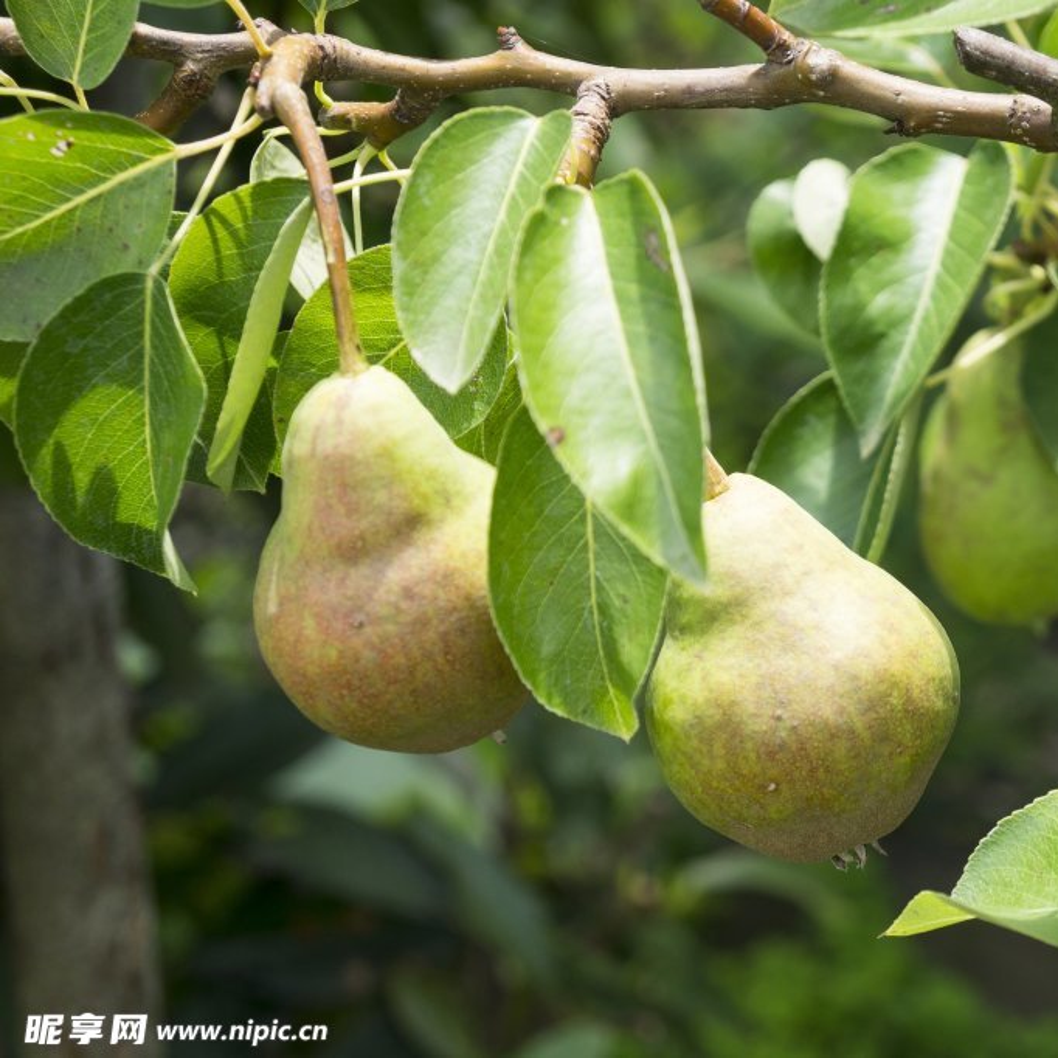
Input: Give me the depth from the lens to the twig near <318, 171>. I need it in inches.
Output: The twig near <318, 171> sits about 19.6 in away.
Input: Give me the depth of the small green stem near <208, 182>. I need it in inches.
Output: The small green stem near <208, 182> sits about 21.3 in away.
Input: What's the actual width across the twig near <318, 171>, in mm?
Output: 4 mm, roughly.
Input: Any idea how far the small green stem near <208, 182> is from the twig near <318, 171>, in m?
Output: I'd say 0.055 m.
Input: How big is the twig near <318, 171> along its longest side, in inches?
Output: My estimate is 2.8 in.
